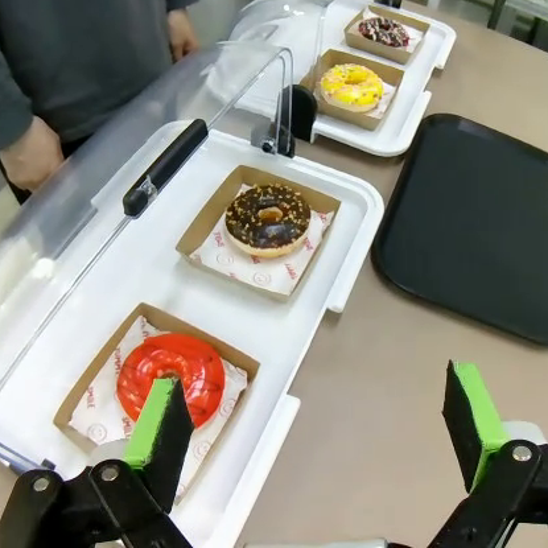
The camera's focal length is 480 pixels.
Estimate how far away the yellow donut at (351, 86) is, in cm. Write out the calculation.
Real span ≈ 9.3 cm
Opposite edges: (323, 77), (382, 97)
Span in pixels = sqrt((382 - 323)^2 + (97 - 77)^2) = 62 px
Depth = focal length * real span / span in pixels = 480 * 9.3 / 62 = 72.0 cm
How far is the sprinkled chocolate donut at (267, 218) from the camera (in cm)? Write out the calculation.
Real span ≈ 9.0 cm
Opposite edges: (226, 220), (309, 220)
Span in pixels = 309 - 226 = 83 px
Depth = focal length * real span / span in pixels = 480 * 9.0 / 83 = 52.0 cm
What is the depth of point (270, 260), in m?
0.502
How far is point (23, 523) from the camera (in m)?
0.074
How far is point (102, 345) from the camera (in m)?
0.434
